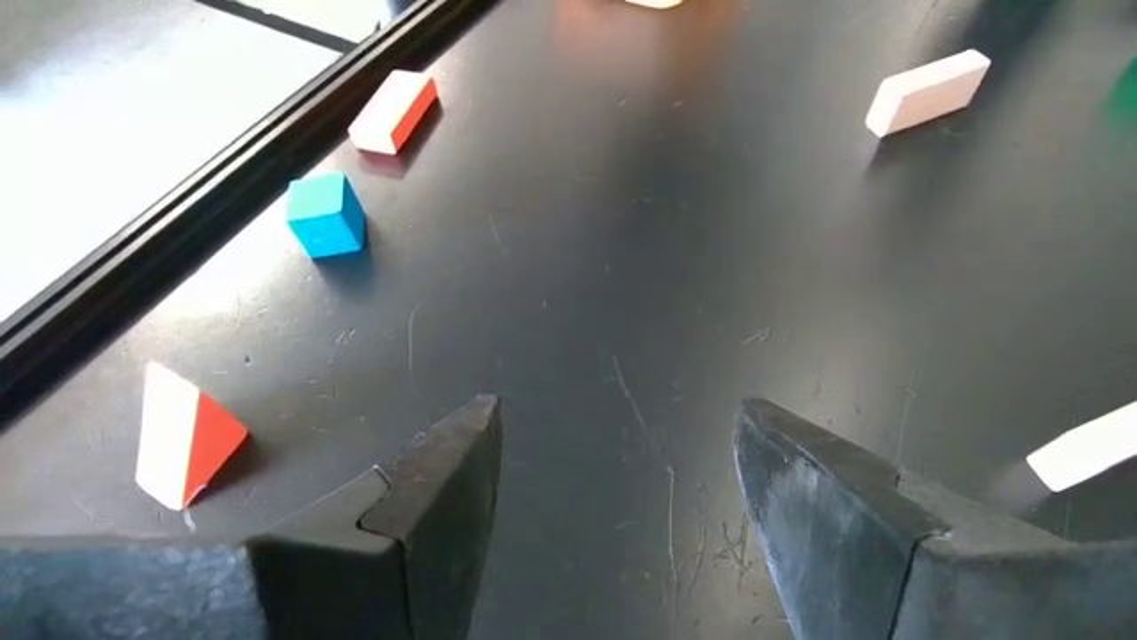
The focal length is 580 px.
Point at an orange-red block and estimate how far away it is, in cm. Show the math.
Pixel: (388, 118)
Endpoints: (373, 97), (414, 127)
Span in the image = √((414 − 373)² + (127 − 97)²) = 51 px
Actual span ≈ 3.2 cm
Depth = focal length × actual span / span in the image = 580 × 3.2 / 51 = 36.4 cm
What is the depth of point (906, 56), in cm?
36.6
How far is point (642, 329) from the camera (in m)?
0.272
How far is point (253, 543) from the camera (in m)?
0.035
